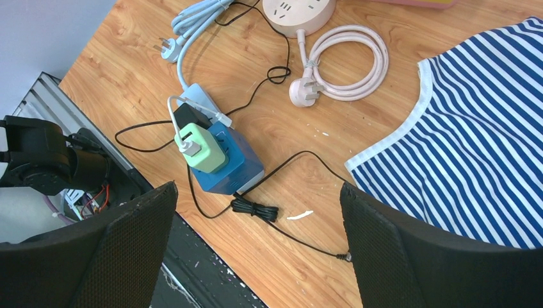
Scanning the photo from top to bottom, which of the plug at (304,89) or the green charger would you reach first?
the plug

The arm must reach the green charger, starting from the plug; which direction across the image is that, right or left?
left

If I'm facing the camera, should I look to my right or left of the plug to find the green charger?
right

